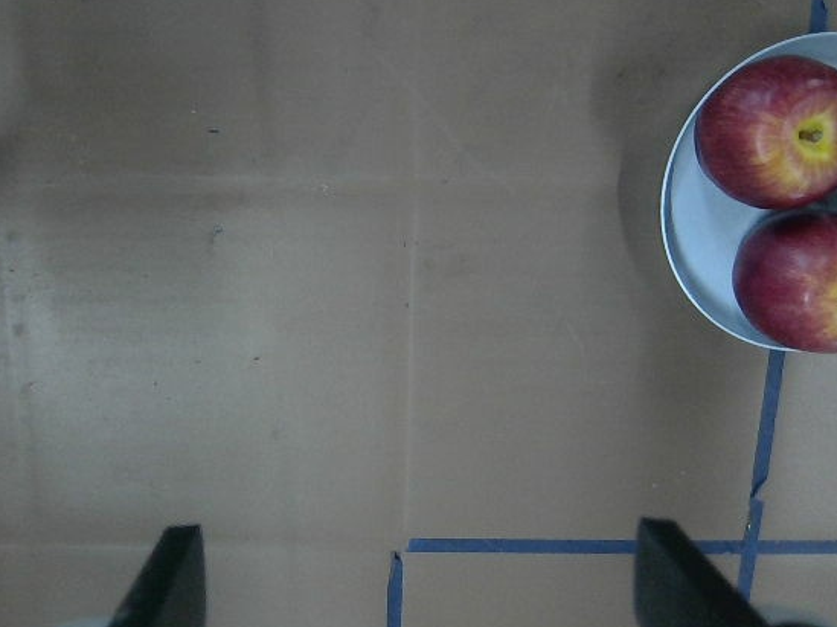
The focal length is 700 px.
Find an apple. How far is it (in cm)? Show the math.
Position in the image: (772, 130)
Opposite edges: (771, 57), (771, 208)
Size in pixels = 208 - 57 = 151 px
Physical size: about 7.6 cm
Distance from the camera = focal length * physical size / size in pixels = 700 * 7.6 / 151 = 35.2 cm
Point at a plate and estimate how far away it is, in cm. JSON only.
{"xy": [706, 223], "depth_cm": 41.3}
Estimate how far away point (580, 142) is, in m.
0.415
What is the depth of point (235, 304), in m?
0.436
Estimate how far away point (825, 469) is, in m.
0.455
